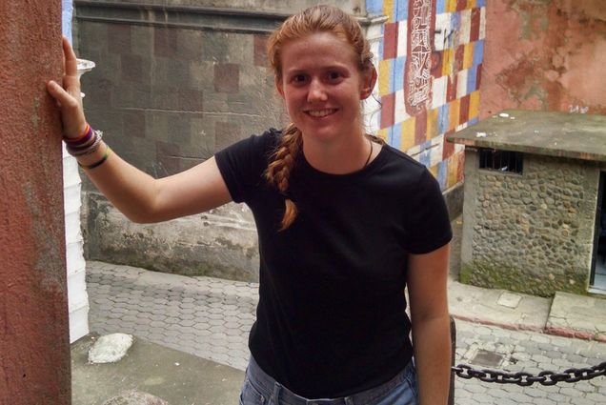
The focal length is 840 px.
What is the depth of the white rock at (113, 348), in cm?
437.1
